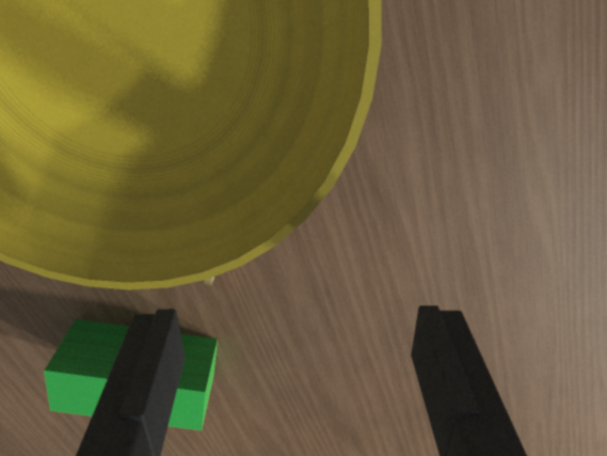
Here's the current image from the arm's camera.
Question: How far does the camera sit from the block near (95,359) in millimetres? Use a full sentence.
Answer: The distance from the camera to the block near (95,359) is 196 mm.

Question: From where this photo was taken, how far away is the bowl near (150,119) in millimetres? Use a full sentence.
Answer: The depth of the bowl near (150,119) is 162 mm.

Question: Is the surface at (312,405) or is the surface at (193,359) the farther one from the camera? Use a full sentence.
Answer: Of the surface at (312,405) and the surface at (193,359), the more remote from the camera is the surface at (312,405).

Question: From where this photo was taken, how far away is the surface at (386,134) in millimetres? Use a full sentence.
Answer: From the lens, the surface at (386,134) is about 168 mm away.

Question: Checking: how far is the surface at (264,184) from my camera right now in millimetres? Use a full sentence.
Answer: The z-distance from the camera to the surface at (264,184) is 157 mm.

